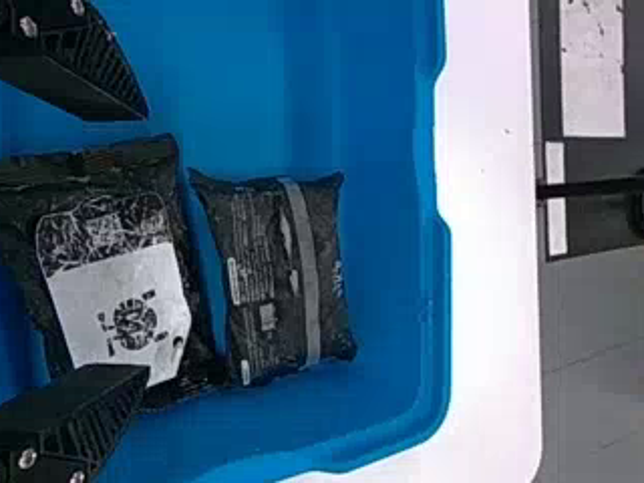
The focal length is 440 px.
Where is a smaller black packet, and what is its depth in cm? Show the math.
Location: (276, 292)
Opposite edges: (266, 178), (282, 372)
Apparent span = sqrt((282 - 266)^2 + (372 - 178)^2) = 195 px
Real span: about 10.1 cm
Distance = focal length * real span / apparent span = 440 * 10.1 / 195 = 22.8 cm
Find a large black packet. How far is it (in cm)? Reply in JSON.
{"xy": [123, 302], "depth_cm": 20.1}
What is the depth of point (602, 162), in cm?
169.8
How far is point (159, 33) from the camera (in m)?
0.236
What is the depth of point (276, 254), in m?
0.212
